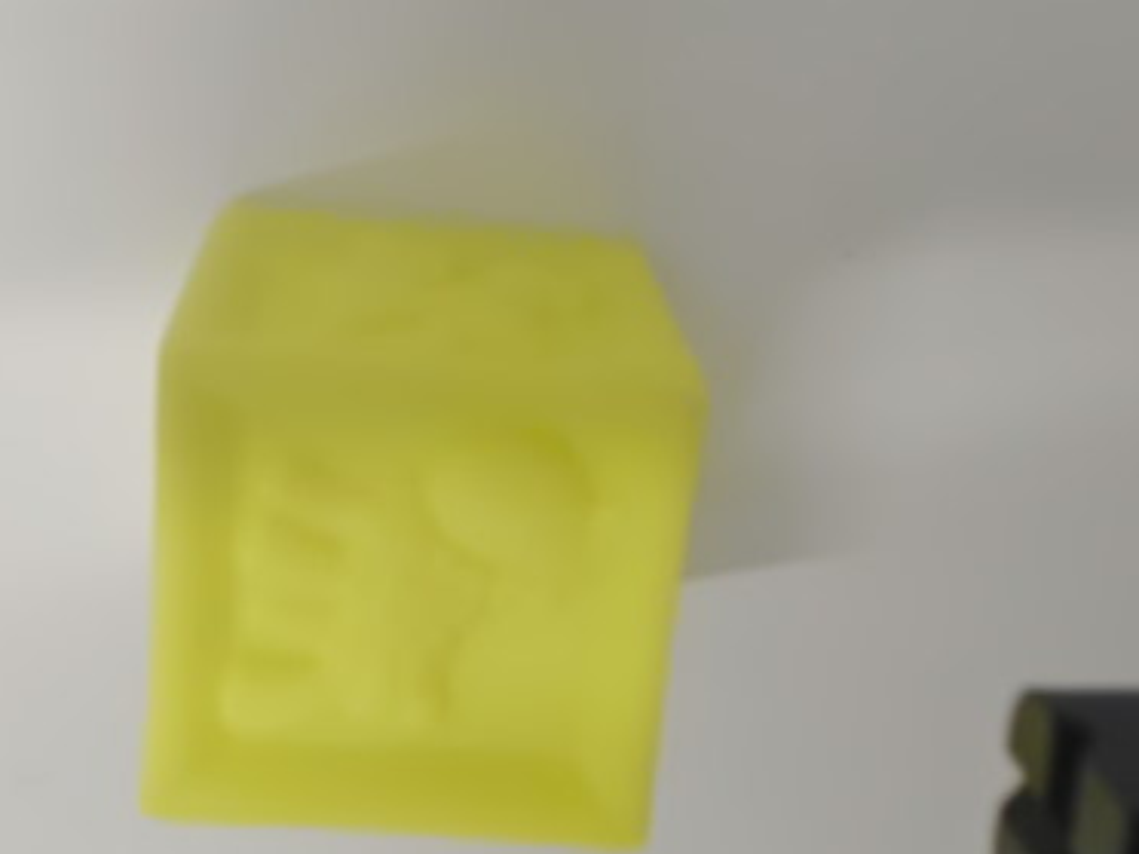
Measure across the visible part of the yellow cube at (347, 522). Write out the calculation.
True size ≈ 5.2 cm
Opposite edges: (159, 507), (681, 550)
Apparent size = √((681 - 159)² + (550 - 507)²) = 524 px
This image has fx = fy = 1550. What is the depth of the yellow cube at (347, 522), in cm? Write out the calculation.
Distance from the camera = focal length × true size / apparent size = 1550 × 5.2 / 524 = 15.4 cm
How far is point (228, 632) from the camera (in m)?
0.153
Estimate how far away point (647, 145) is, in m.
0.198
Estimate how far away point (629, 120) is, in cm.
19.7
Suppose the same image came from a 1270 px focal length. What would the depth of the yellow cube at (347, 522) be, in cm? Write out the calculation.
Distance from the camera = focal length × true size / apparent size = 1270 × 5.2 / 524 = 12.6 cm
